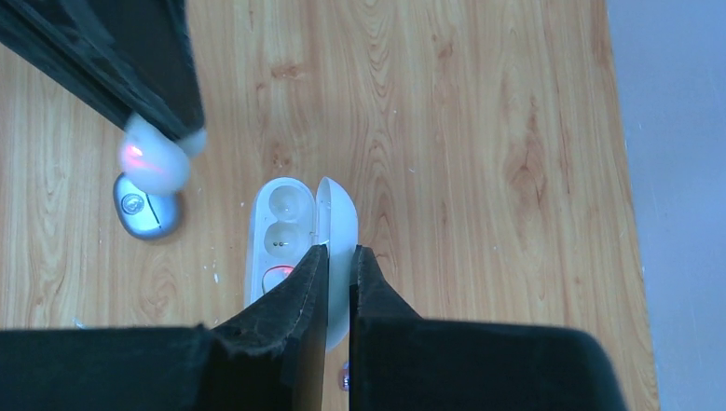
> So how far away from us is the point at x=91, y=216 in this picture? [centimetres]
33.2 cm
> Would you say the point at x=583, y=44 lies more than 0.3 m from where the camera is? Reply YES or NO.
YES
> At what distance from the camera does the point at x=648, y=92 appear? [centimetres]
48.6 cm
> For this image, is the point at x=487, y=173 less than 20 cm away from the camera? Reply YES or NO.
NO
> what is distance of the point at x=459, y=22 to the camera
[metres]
0.464 m
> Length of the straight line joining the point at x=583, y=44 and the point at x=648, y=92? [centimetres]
9.7 cm
